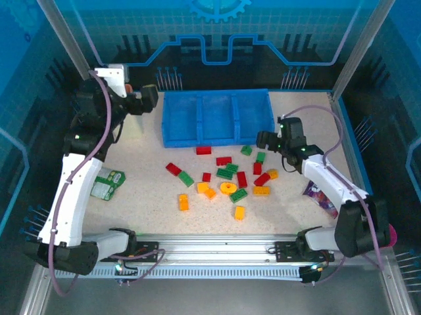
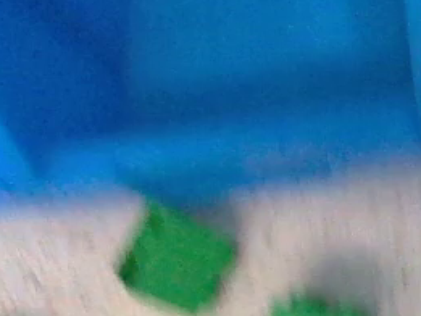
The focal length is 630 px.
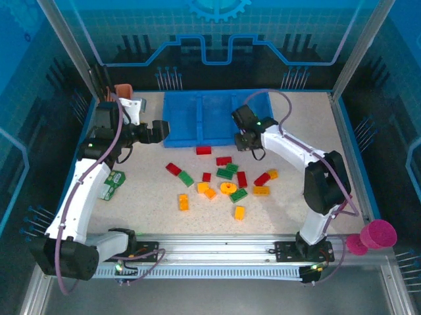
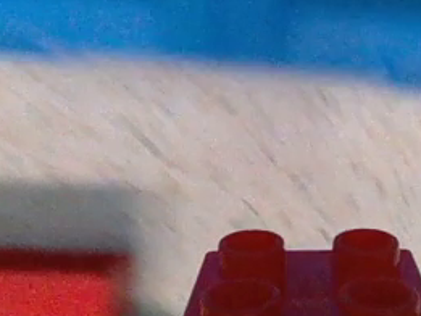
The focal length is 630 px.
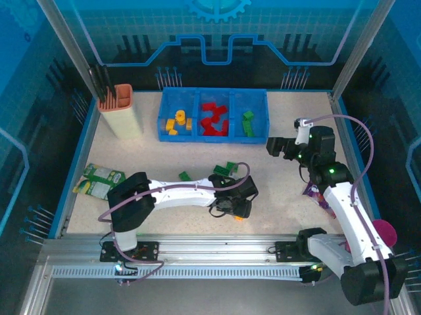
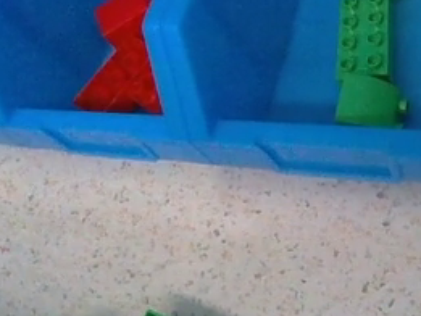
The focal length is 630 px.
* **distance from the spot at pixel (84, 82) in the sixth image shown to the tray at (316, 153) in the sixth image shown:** 8.4 inches
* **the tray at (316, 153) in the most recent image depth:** 12.8 inches
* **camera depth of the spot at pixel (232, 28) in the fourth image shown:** 5.8 inches
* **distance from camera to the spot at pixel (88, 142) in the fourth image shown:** 8.3 inches
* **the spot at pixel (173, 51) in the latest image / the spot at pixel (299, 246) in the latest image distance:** 5.1 inches
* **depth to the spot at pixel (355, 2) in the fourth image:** 7.7 inches
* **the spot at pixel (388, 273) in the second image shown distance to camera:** 9.0 inches
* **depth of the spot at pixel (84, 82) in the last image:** 18.6 inches
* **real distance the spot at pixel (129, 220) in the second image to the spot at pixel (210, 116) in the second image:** 2.2 inches
